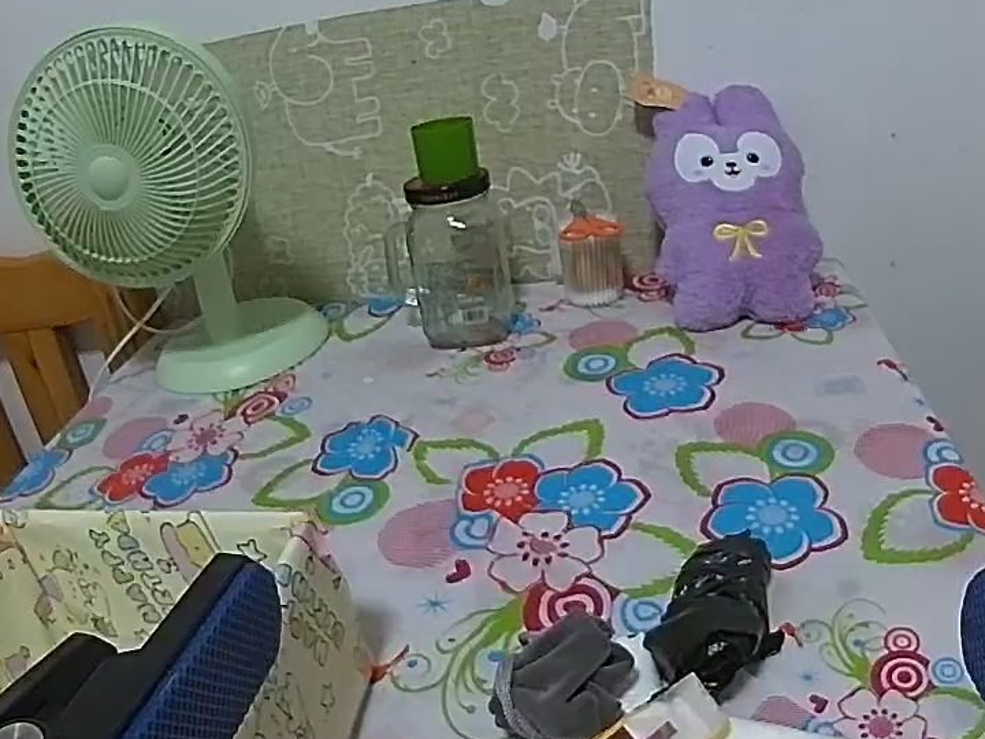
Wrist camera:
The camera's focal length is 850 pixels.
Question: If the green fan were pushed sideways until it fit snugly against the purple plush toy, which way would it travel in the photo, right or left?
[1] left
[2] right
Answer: 2

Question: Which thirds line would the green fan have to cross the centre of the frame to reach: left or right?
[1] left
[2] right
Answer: 2

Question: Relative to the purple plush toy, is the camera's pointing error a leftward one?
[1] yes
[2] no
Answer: 1

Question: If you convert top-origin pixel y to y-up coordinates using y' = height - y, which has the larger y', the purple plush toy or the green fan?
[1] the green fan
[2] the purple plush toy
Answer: 1

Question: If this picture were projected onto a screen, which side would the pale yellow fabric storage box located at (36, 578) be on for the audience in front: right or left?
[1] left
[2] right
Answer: 1

